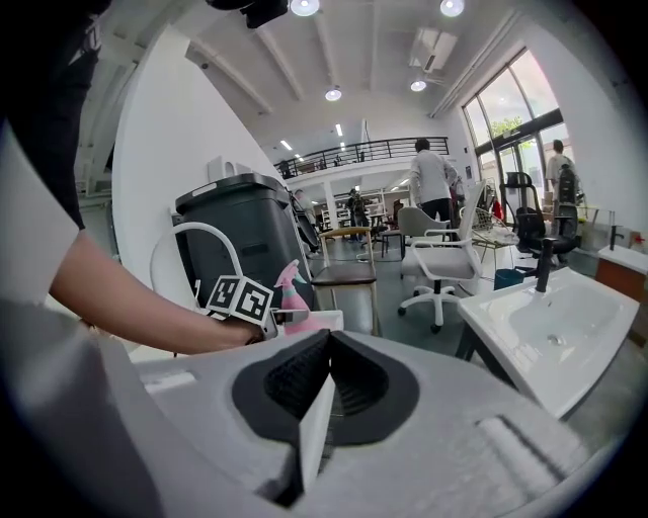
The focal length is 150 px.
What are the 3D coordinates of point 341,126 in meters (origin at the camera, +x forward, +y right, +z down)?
(4.695, 0.500, -4.812)

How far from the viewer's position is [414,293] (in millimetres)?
1251

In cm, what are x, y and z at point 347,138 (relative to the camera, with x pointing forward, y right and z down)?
(494.8, 74.1, -448.4)

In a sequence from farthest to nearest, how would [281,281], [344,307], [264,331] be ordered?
[344,307] > [281,281] > [264,331]

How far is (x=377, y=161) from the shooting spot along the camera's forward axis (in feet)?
15.635

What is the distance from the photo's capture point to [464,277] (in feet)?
2.225

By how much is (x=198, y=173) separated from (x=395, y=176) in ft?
19.720

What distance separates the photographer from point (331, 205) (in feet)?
17.650

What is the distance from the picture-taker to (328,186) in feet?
17.287

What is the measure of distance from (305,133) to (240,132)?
372.3 centimetres

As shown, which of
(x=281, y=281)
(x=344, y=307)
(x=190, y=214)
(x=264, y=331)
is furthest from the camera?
(x=344, y=307)

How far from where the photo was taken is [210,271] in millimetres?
644

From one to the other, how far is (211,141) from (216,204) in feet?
6.669

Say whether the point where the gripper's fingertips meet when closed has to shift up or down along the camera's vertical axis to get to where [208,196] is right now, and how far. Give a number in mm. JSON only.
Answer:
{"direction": "up", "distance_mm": 312}

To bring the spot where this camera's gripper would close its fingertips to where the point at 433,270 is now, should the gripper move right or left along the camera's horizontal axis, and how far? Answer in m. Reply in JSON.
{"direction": "right", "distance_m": 0.609}

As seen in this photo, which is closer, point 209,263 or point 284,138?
point 209,263

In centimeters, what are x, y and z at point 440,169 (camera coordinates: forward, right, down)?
(129.6, 121.2, -93.2)

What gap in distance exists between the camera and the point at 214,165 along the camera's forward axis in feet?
5.059

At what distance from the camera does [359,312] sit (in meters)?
1.249

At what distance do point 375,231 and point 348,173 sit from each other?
2.963m

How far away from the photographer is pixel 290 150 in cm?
537.1

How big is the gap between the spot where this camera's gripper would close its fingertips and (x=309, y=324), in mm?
268

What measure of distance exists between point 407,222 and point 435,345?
1047 millimetres

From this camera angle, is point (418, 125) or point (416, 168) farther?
point (418, 125)

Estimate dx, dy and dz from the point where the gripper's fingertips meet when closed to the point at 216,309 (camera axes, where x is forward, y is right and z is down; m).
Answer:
(0.100, -0.173, 0.033)

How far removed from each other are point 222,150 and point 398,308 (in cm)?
301.8

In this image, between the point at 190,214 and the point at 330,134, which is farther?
the point at 330,134
